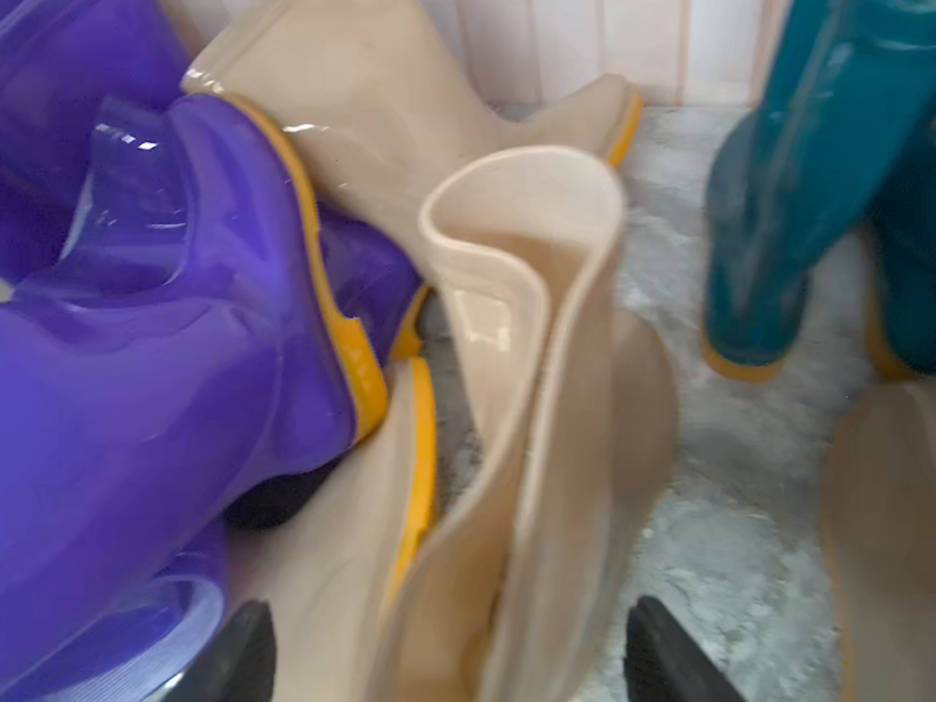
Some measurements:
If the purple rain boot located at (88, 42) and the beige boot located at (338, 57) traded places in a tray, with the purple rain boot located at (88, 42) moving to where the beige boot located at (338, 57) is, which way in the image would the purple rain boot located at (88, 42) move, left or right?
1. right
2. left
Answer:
1.
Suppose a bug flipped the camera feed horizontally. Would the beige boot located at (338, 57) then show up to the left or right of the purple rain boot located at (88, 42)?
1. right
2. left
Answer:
2.
